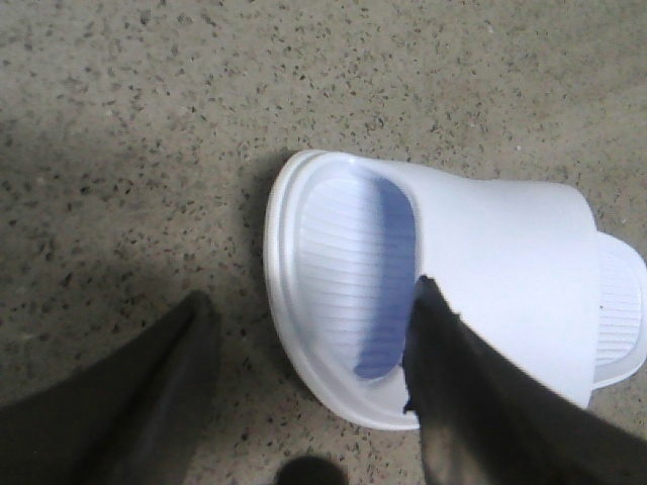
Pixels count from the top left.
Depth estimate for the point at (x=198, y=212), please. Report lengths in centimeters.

17.3 centimeters

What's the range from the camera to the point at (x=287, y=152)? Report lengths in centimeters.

19.7 centimeters

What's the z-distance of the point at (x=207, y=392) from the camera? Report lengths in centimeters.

10.9 centimeters

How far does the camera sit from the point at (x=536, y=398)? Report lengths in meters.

0.076 meters

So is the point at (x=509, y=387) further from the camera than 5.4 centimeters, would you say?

yes

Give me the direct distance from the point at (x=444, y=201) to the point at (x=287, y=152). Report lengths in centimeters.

6.4 centimeters

